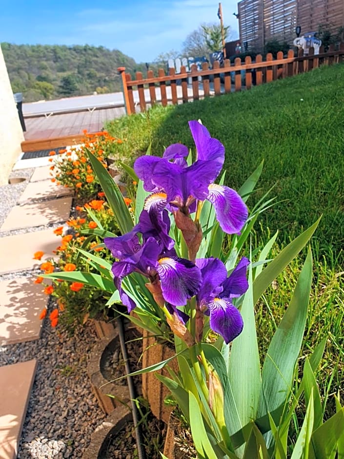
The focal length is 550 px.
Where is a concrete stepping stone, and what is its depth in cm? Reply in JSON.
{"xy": [43, 191], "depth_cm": 489.4}
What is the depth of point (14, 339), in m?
3.03
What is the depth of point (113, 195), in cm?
239.4
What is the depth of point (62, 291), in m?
2.92
